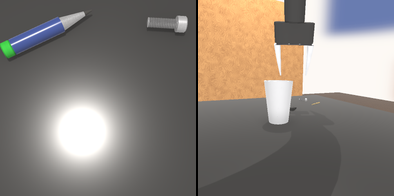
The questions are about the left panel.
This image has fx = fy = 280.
The marker at (40, 34) to the spot at pixel (55, 173), how far?
12.7 centimeters
If I'm looking through this camera, how far away is the spot at pixel (17, 2)?
28.8 centimeters
Need depth of the marker at (40, 34) from the camera.
26.3 centimeters
Could you estimate how far the bolt at (169, 23) is from the camera?
26.9 centimeters
